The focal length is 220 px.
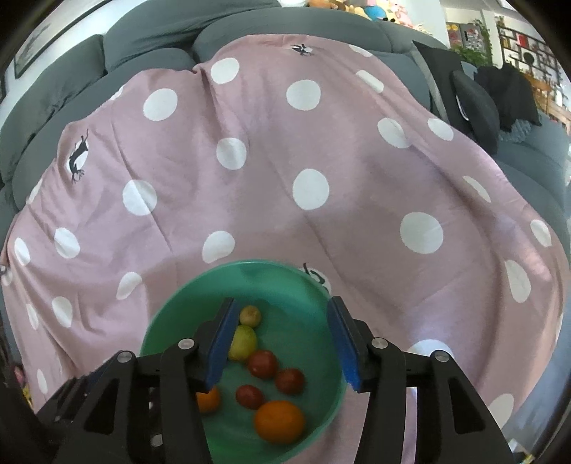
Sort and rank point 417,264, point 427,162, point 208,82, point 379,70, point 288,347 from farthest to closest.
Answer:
point 379,70 > point 208,82 > point 427,162 > point 417,264 > point 288,347

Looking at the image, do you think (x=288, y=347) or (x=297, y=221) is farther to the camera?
(x=297, y=221)

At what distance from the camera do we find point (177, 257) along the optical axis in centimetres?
38.3

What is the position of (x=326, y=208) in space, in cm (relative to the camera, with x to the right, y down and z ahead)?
(6.7, -5.8, 34.5)

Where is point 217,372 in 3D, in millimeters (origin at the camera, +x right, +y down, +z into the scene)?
(-27, 51, 74)

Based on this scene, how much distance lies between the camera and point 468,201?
0.25 metres

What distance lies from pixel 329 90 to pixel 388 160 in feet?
0.57

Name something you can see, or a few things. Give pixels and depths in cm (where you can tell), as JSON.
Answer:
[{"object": "grey sofa", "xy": [150, 39]}, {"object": "cloth", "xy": [321, 143], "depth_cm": 34.5}]

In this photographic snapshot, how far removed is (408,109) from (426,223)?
10.44 inches

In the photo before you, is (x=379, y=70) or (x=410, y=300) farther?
(x=379, y=70)

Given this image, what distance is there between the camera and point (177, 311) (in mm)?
224

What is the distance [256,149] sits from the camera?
0.39 m

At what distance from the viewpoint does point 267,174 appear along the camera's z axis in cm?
38.5

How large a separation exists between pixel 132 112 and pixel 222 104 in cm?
17.9

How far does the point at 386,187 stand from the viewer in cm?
31.2

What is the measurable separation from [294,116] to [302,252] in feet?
0.80

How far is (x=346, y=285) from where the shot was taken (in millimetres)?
292

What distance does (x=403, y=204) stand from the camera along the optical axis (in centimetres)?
29.8
